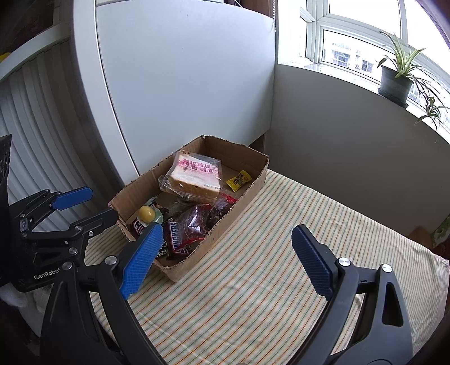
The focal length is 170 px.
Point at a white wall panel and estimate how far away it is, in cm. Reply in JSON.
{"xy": [183, 84], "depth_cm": 32.5}
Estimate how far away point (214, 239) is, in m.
0.236
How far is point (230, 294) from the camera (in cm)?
19.4
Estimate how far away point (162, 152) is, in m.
0.364
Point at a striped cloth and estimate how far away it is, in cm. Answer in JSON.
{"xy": [253, 281], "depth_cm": 20.9}
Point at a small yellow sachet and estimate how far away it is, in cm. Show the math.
Pixel: (239, 180)
Opposite edges: (229, 187), (248, 173)
Size in the image = sqrt((248 - 229)^2 + (187 - 173)^2) = 24 px
Physical size: about 4.8 cm
Distance = focal length * physical size / size in the image = 170 * 4.8 / 24 = 34.0 cm
